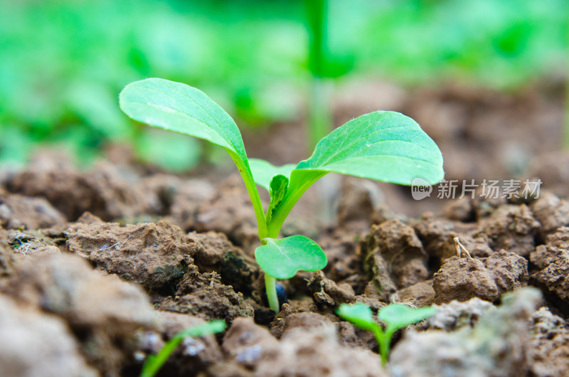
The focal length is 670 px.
How wide is the green stem at (252,194) from the gripper's point of view?
0.2 centimeters.
The broad green leaf at (367,156): how wide?
1.3 centimeters.
Which of the two, the green stem at (252,194) or the tiny sprout in soil at (287,183), is bigger when measured along its longest axis?
The tiny sprout in soil.
